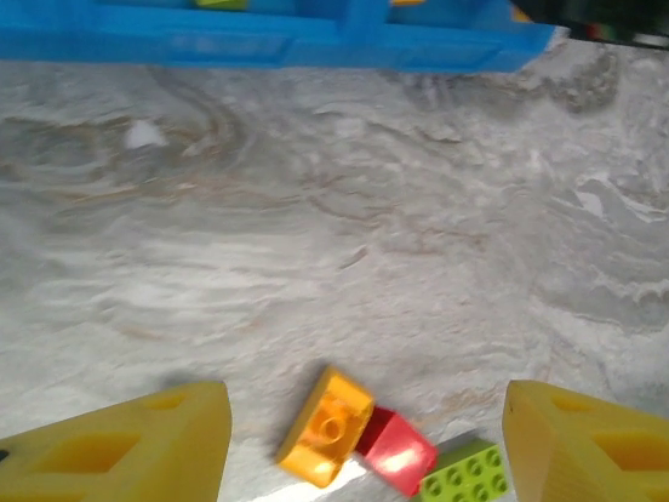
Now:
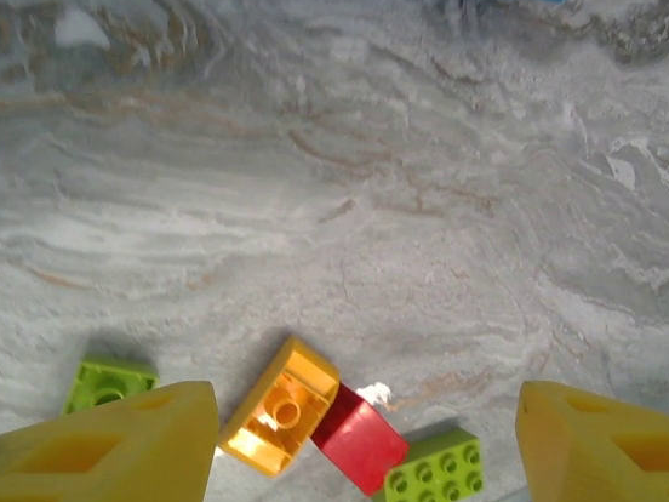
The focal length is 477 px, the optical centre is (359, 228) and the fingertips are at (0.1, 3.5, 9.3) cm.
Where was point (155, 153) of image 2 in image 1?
[207, 224]
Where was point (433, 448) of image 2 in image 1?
[459, 456]
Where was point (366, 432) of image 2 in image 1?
[400, 444]
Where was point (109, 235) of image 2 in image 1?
[176, 293]
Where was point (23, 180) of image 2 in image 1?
[107, 255]
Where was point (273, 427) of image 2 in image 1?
[320, 444]
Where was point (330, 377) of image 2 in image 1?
[364, 397]
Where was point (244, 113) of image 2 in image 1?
[272, 186]
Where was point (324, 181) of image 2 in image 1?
[341, 234]
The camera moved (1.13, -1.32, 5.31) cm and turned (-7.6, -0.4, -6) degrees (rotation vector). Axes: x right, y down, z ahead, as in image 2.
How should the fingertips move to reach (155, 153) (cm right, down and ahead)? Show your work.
Same point in image 1: (207, 224)
Lens distortion: small
Corrected for the turn = (207, 224) rotated by (7.6, 0.4, 6) degrees = (213, 145)
Shift in x = 213 - 155 = 58 px
Pixels from centre = 213 - 359 = -146 px
Depth = (focal length * move right - pixels from centre * move ahead) / shift = (477 * 1.13 - (-146) * 5.31) / 58 = (539.01 - (-775.26)) / 58 = 1314.27 / 58 = 22.7 cm
Right of the camera = (x - centre x) * depth / focal length = (155 - 359) * 22.7 / 477 = -9.7 cm
Down from the camera = (y - centre y) * depth / focal length = (153 - 228) * 22.7 / 477 = -3.6 cm
From the fingertips = (right, down, depth) - fingertips = (-9.7, -3.6, 22.7) - (0.1, 3.5, 9.3) = (-9.8, -7.1, 13.4) cm
Between the fingers? no
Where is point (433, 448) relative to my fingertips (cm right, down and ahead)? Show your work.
Same point in image 1: (459, 456)
Lens distortion: small
Corrected for the turn = (459, 456) rotated by (7.6, 0.4, 6) degrees = (437, 392)
Shift in y = 392 - 448 = -56 px
Pixels from centre = 392 - 228 = 164 px
Depth = (focal length * move down - pixels from centre * move ahead) / shift = (477 * (-1.32) - 164 * 5.31) / (-56) = (-629.64 - 870.84) / (-56) = -1500.48 / (-56) = 26.8 cm
Right of the camera = (x - centre x) * depth / focal length = (433 - 359) * 26.8 / 477 = 4.2 cm
Down from the camera = (y - centre y) * depth / focal length = (448 - 228) * 26.8 / 477 = 12.4 cm
From the fingertips = (right, down, depth) - fingertips = (4.2, 12.4, 26.8) - (0.1, 3.5, 9.3) = (4.1, 8.9, 17.5) cm
Between the fingers? no
